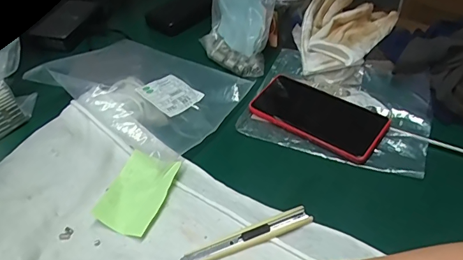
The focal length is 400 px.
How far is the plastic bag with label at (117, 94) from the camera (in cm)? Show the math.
Edge pixels: (32, 68), (216, 129)
Real size ≈ 25.9 cm
Apparent size = sqrt((216 - 32)^2 + (129 - 68)^2) = 194 px
Depth = focal length * real size / apparent size = 400 * 25.9 / 194 = 53.4 cm
